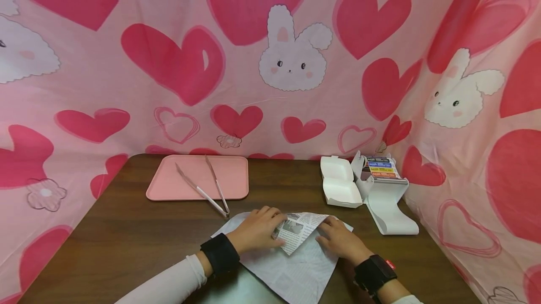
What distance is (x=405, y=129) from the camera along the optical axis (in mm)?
735

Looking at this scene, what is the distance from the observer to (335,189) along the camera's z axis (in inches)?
26.94

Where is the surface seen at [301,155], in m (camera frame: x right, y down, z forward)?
(0.113, 0.019, 0.828)

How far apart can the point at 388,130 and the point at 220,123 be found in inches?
26.36

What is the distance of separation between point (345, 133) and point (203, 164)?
52.4cm

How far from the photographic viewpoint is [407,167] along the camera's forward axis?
2.268 ft

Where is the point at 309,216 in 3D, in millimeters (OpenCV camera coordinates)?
(99, 201, 554)

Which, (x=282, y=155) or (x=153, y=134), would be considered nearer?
(x=153, y=134)

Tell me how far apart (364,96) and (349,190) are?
1.152 ft

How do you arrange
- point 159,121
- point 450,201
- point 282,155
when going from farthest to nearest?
point 282,155 > point 159,121 > point 450,201

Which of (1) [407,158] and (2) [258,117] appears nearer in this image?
(2) [258,117]

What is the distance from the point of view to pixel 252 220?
481 mm

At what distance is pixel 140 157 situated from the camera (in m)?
0.744

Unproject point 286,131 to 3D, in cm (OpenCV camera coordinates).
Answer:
(4.4, -7.8, 69.1)

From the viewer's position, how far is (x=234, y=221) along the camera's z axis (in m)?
0.558

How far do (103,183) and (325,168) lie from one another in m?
0.736

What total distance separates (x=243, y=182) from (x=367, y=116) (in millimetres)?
489

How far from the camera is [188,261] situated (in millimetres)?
367

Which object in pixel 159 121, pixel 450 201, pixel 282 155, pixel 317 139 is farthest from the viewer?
pixel 282 155

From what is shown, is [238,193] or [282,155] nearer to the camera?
[238,193]

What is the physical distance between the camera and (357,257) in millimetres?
429

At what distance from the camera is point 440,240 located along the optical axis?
574 millimetres

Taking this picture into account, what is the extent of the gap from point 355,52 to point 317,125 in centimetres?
25.5
